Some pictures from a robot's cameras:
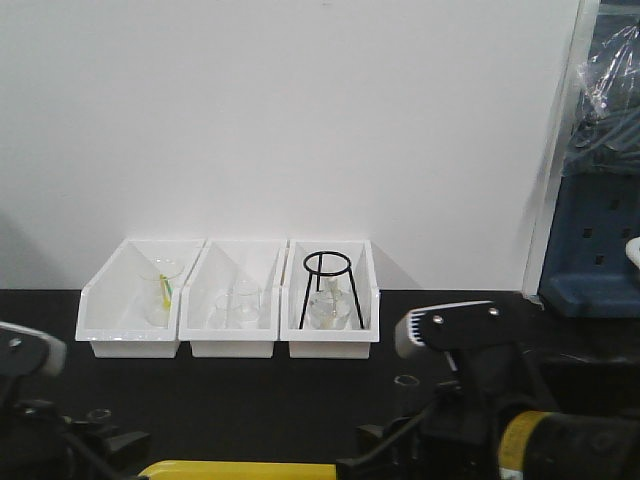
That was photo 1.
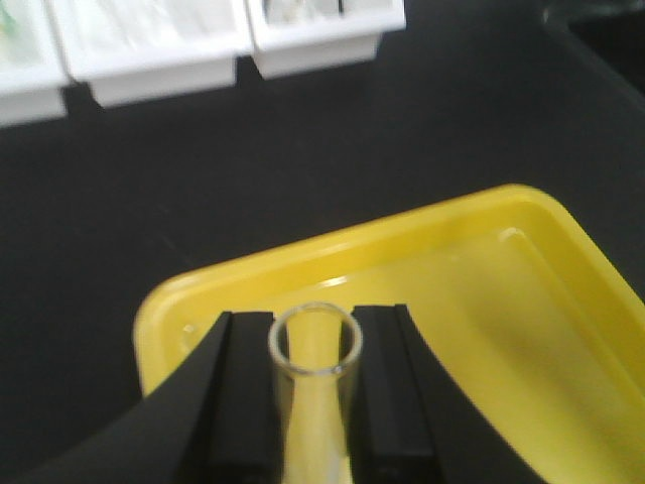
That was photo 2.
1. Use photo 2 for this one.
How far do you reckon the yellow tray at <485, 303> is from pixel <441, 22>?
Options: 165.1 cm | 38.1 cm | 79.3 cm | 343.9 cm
38.1 cm
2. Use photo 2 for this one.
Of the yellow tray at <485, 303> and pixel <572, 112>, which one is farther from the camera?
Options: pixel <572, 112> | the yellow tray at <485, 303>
pixel <572, 112>
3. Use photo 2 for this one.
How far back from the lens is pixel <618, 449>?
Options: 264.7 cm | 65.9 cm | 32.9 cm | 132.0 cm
32.9 cm
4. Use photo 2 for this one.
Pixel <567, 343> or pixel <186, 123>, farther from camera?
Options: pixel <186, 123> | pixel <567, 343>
pixel <186, 123>
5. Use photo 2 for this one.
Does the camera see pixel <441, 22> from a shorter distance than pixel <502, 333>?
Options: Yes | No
No
